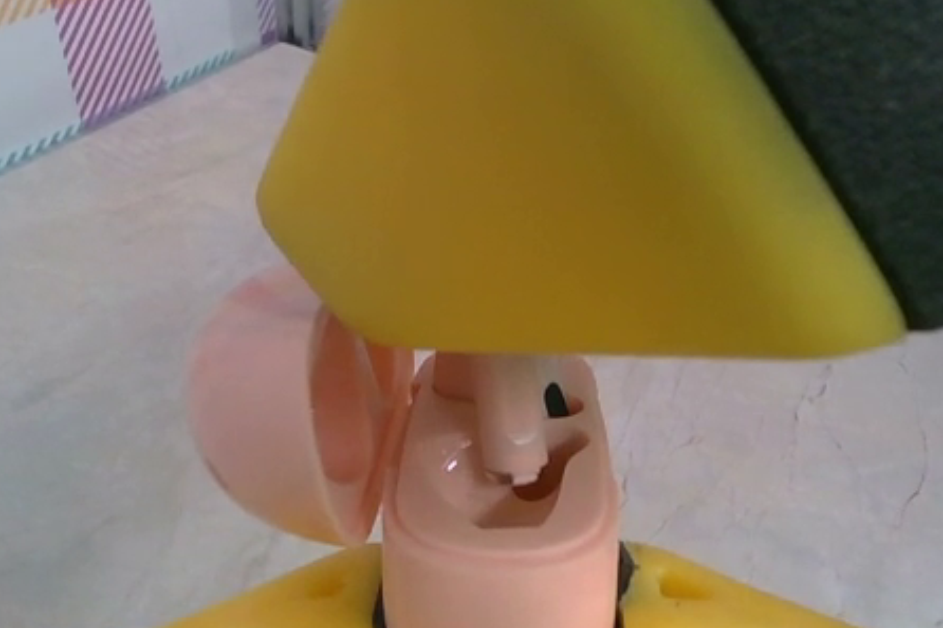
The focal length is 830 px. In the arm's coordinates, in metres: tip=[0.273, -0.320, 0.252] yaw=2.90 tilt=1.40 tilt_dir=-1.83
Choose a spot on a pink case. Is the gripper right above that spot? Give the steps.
Pink case: pixel (497, 597)
Spot straight below the gripper: (502, 596)
Offset right in the picture ≈ -0.002 m
Offset up in the picture ≈ -0.016 m
Picture right, in the arm's axes = (cos(yaw), sin(yaw)) = (cos(2.90), sin(2.90)) = (-0.971, 0.239)
Picture up, in the arm's axes = (-sin(yaw), cos(yaw)) = (-0.239, -0.971)
Move = offset right × picture right + offset up × picture up = -0.002 × (-0.971, 0.239) + (-0.016) × (-0.239, -0.971) = (0.006, 0.015) m
New position = tip + move = (0.273, -0.320) + (0.006, 0.015) = (0.279, -0.305) m
Distance to move = √(0.006² + 0.015²) = 0.016 m
Lined up (within 0.02 m)? 0.016 < 0.02, so yes
